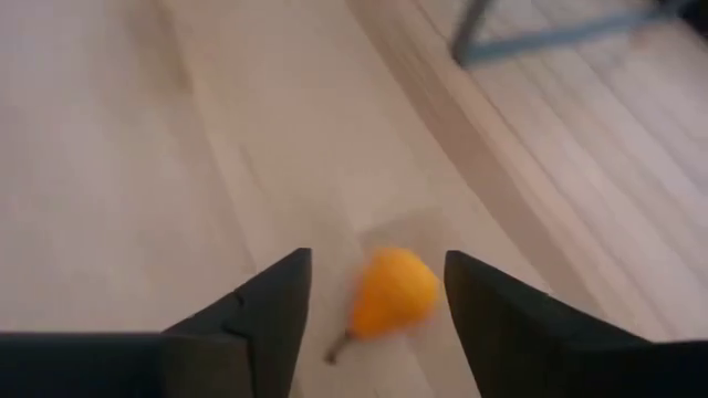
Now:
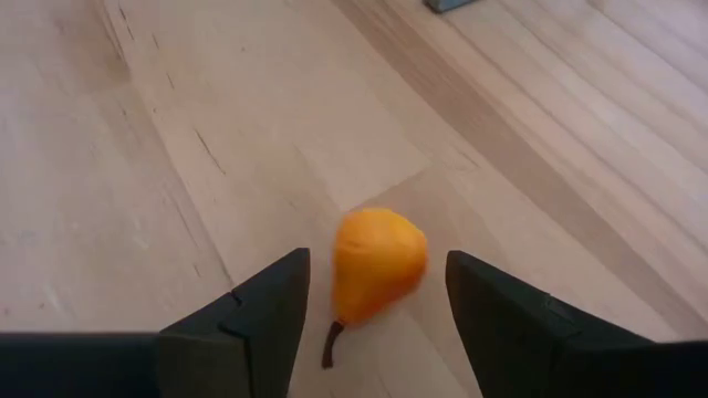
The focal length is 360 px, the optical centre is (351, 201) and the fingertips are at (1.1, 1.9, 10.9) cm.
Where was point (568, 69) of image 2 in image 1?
[567, 132]
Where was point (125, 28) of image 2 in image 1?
[190, 43]
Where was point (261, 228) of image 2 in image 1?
[288, 241]
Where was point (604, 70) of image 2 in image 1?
[600, 139]
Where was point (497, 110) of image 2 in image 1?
[499, 159]
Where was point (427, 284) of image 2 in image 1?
[428, 319]
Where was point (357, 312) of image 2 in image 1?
[369, 328]
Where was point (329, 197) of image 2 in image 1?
[345, 220]
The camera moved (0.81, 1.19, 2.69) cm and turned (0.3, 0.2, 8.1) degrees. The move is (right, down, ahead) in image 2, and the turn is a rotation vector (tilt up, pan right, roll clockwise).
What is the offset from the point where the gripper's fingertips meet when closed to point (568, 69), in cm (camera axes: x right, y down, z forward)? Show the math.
Match in image 1: (567, 132)
Lens distortion: small
With the camera's turn undone = (567, 132) rotated by (-0.3, -0.2, -8.1) degrees = (553, 105)
Shift in y = 105 − 69 = 36 px
Pixels from centre = 105 − 201 = -96 px
Depth = (focal length × move down − pixels from centre × move ahead) / shift = (360 × 1.19 − (-96) × 2.69) / 36 = (428.4 − (-258.24)) / 36 = 686.64 / 36 = 19.1 cm
Right of the camera = (x − centre x) × depth / focal length = (568 − 351) × 19.1 / 360 = 11.5 cm
Down from the camera = (y − centre y) × depth / focal length = (69 − 201) × 19.1 / 360 = -7.0 cm
Offset = (right, down, depth) − fingertips = (11.5, -7.0, 19.1) − (1.1, 1.9, 10.9) = (10.4, -8.9, 8.2) cm
Would closing now pinch that exact spot? no
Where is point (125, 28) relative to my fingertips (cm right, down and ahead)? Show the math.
Match in image 1: (190, 43)
Lens distortion: small
With the camera's turn undone = (190, 43) rotated by (-0.3, -0.2, -8.1) degrees = (168, 69)
Shift in x = 168 − 125 = 43 px
Pixels from centre = 168 − 351 = -183 px
Depth = (focal length × move right − pixels from centre × move ahead) / shift = (360 × 0.81 − (-183) × 2.69) / 43 = (291.6 − (-492.27)) / 43 = 783.87 / 43 = 18.2 cm
Right of the camera ≈ -11.6 cm
Down from the camera ≈ -8.9 cm
Offset = (right, down, depth) − fingertips = (-11.6, -8.9, 18.2) − (1.1, 1.9, 10.9) = (-12.7, -10.8, 7.3) cm
Would closing now pinch that exact spot? no
